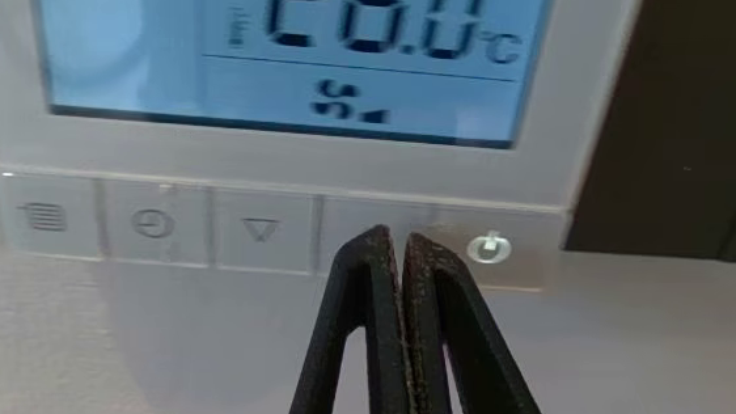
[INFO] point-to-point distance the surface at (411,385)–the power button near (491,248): 37 mm
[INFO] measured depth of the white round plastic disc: not in view
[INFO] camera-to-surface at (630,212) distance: 137 mm
